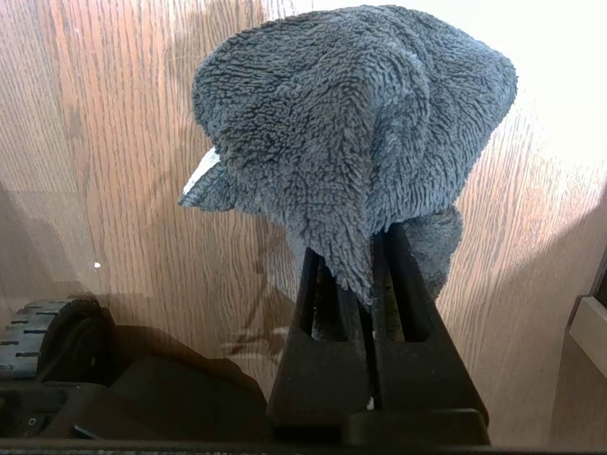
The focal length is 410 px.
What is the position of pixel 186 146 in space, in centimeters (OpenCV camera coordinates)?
(-13.2, -9.1, 46.7)

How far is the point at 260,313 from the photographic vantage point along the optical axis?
56.2cm

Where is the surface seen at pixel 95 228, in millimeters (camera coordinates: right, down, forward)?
(-258, 1, 518)

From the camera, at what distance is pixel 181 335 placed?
0.58m

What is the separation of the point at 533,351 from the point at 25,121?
0.74 meters

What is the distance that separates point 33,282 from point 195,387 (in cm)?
25.7

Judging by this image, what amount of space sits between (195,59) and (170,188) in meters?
0.15

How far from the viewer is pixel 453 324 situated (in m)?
0.58

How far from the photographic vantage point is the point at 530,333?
59.4cm

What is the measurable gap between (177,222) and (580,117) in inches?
19.49

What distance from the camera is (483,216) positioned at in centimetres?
50.6

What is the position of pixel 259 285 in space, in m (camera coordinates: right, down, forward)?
(-0.058, 0.077, 0.543)

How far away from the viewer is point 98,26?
1.372 ft

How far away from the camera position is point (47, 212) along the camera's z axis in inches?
20.14

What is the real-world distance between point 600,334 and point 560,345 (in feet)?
0.23

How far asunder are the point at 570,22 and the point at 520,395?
546mm

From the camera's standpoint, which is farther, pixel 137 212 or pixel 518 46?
pixel 137 212

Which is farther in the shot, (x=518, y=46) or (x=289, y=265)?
(x=289, y=265)

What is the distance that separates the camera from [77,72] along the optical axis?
17.26 inches

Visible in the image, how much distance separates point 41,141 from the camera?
47.3 centimetres

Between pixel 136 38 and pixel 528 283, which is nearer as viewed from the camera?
pixel 136 38
